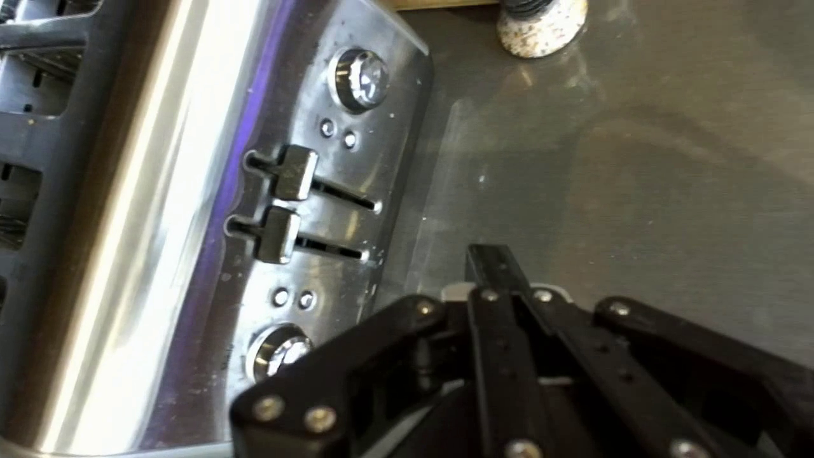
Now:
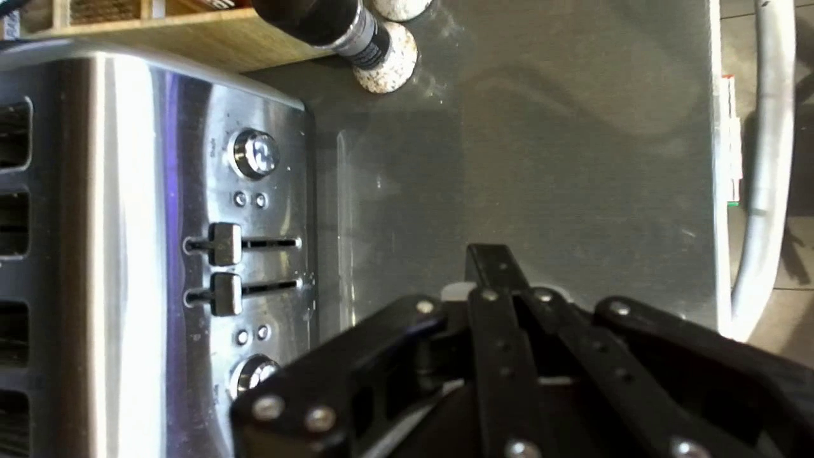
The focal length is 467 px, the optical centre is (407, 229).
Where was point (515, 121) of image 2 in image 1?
[699, 125]
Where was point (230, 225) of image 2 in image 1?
[307, 150]
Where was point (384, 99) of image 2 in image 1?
[525, 66]
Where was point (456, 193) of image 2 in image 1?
[589, 200]
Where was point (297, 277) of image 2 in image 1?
[364, 249]
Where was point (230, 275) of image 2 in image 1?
[288, 212]
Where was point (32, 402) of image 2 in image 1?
[10, 293]
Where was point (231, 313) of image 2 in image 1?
[276, 261]
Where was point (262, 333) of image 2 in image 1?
[305, 301]
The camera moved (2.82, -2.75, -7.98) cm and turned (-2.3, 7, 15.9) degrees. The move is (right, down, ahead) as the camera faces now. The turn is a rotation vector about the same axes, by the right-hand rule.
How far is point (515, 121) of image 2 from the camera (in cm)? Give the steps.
Match in image 1: (699, 125)
Lens distortion: small
Corrected for the turn = (699, 125) rotated by (2.3, -7, -15.9) degrees = (589, 47)
Shift in x = 589 − 515 = 74 px
Pixels from centre = 589 − 407 = 182 px
Depth = (focal length × move right − pixels from centre × move ahead) / shift = (467 × 2.82 − 182 × (-7.98)) / 74 = (1316.94 − (-1452.36)) / 74 = 2769.3 / 74 = 37.4 cm
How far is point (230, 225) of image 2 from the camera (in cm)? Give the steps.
Match in image 1: (307, 150)
Lens distortion: small
Corrected for the turn = (307, 150) rotated by (2.3, -7, -15.9) degrees = (224, 167)
Shift in y = 167 − 225 = -58 px
Pixels from centre = 167 − 229 = -62 px
Depth = (focal length × move down − pixels from centre × move ahead) / shift = (467 × (-2.75) − (-62) × (-7.98)) / (-58) = (-1284.25 − 494.76) / (-58) = -1779.01 / (-58) = 30.7 cm
